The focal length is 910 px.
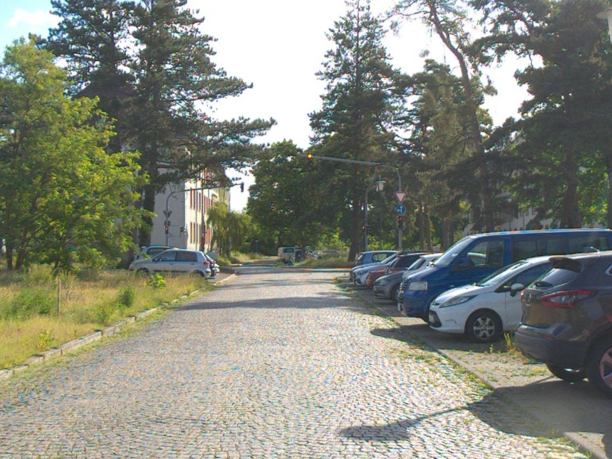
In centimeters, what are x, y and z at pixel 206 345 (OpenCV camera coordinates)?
(-162, 180, 1480)

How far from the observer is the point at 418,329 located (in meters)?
18.9

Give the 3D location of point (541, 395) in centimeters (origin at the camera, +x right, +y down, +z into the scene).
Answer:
(260, 176, 1006)

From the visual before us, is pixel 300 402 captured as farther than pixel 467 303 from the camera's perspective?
No

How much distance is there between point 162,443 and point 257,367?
459cm

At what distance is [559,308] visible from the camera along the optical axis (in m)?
10.2

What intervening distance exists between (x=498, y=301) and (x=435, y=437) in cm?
918

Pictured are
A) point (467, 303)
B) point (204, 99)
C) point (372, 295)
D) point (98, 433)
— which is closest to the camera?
point (98, 433)

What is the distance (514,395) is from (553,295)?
3.81 ft

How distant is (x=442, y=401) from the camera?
30.8 feet

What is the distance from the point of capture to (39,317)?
17596 millimetres

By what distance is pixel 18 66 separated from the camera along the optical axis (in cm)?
4017

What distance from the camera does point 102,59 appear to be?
57.5m

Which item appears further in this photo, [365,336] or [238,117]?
[238,117]

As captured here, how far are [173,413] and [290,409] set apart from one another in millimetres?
1103

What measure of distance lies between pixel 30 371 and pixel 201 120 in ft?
170

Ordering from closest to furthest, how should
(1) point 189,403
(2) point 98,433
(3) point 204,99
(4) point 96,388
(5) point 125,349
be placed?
(2) point 98,433
(1) point 189,403
(4) point 96,388
(5) point 125,349
(3) point 204,99

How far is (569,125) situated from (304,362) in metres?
32.1

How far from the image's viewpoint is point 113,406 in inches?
350

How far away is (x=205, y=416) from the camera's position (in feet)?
27.2

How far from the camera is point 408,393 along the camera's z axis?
32.4ft

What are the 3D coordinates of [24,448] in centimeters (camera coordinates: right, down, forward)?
(-223, 165, 717)

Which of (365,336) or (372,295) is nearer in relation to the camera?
(365,336)
